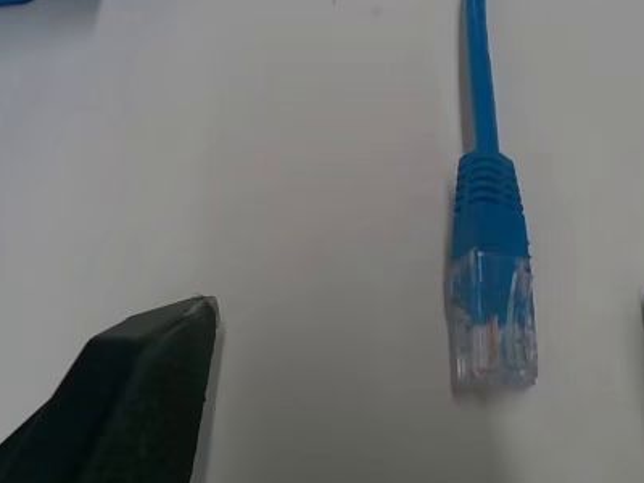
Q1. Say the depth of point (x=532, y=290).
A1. Approximately 9.7 centimetres.

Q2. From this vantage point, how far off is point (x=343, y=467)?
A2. 9.6 centimetres from the camera.

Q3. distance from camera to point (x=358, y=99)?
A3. The depth is 13.2 centimetres.

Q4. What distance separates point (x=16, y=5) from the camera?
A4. Around 17.1 centimetres.

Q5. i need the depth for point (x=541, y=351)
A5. Maybe 9.9 centimetres.

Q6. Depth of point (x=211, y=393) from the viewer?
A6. Looks like 10.5 centimetres.

